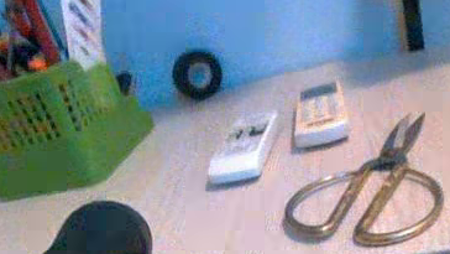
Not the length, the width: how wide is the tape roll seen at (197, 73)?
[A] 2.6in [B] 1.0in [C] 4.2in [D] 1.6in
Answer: A
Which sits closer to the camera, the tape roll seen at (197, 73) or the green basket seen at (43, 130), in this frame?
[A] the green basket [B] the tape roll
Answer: A
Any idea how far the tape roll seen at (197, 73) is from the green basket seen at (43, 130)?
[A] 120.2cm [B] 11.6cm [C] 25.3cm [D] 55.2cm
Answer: C
